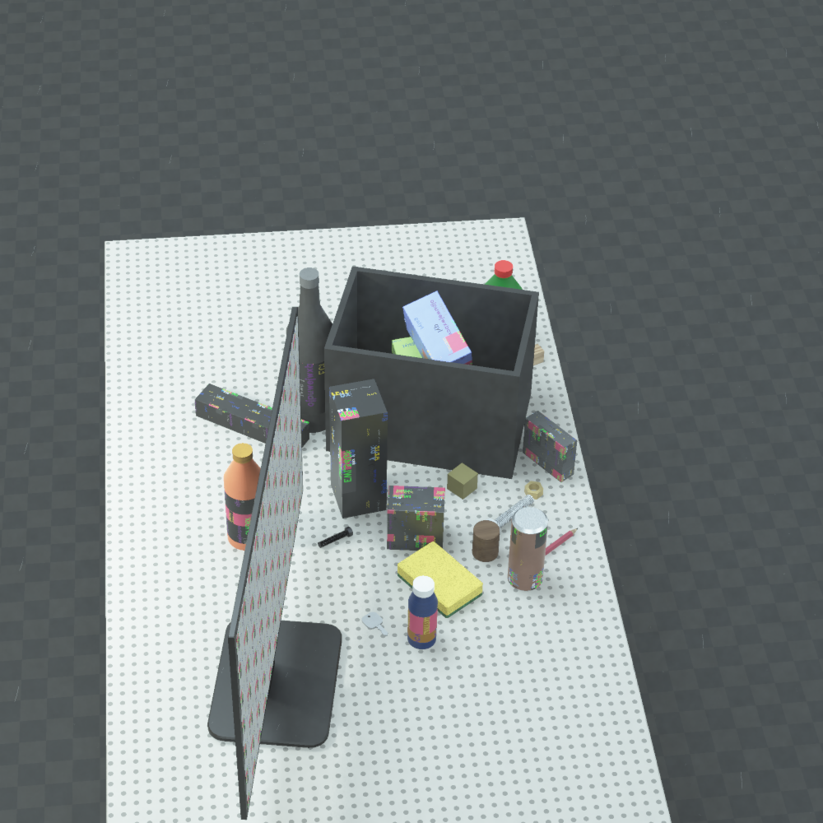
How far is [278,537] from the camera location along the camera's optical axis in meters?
2.733

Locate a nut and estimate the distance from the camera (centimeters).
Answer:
(536, 487), 315.7 centimeters

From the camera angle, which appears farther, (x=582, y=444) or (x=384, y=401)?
(x=582, y=444)

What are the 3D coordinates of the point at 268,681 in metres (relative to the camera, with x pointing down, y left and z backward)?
(0.365, 0.193, -2.736)

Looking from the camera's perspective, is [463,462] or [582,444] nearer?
[463,462]

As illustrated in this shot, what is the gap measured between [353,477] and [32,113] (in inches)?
89.42

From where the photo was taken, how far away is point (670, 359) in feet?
14.358

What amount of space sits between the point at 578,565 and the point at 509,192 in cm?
190.1

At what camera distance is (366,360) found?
306.3 centimetres

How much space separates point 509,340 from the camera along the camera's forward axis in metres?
3.234

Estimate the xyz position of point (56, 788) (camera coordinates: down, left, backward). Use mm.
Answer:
(662, 623, -3541)

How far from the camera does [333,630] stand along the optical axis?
115.55 inches

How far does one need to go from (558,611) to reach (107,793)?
0.711m

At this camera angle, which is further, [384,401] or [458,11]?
[458,11]

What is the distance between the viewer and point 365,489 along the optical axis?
3078mm

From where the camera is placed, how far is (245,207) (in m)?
4.733

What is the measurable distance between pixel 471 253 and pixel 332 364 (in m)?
0.584

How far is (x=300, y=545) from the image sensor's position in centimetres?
306.8

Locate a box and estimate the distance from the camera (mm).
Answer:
[358, 448], 3012 mm
